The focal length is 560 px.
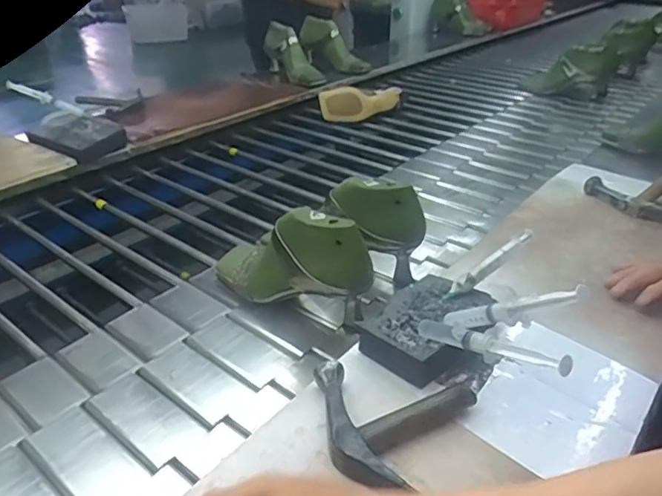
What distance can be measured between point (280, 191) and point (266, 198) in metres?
0.036

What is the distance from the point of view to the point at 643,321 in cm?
59.4

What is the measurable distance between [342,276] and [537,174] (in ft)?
2.019

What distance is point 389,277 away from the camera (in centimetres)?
76.6

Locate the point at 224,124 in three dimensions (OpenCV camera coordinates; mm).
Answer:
(-241, -281, 1270)

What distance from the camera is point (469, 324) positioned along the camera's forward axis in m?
0.490

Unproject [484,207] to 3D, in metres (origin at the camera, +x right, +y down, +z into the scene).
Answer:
(0.269, -0.071, 0.979)

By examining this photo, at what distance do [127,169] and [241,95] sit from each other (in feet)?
1.850

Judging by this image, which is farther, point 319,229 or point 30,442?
point 319,229

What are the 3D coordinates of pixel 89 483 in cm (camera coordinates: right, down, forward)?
(-21.0, 20.5, 48.7)

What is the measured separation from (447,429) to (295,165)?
2.507ft

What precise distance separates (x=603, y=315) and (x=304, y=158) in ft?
2.355

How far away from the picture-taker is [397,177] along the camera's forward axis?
1103 millimetres

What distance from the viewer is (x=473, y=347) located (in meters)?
0.466

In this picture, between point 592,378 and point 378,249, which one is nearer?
point 592,378

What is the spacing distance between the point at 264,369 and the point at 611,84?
1.555 meters

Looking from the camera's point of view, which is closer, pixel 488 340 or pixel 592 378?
pixel 488 340

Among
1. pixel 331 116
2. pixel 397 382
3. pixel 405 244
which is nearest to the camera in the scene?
pixel 397 382

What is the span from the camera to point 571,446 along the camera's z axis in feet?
1.496

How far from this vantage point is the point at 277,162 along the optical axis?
113.9 centimetres

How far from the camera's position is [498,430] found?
0.467 metres

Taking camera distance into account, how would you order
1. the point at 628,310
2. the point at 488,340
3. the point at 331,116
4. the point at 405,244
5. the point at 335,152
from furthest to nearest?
the point at 331,116, the point at 335,152, the point at 405,244, the point at 628,310, the point at 488,340

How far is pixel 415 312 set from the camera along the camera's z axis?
1.817 ft
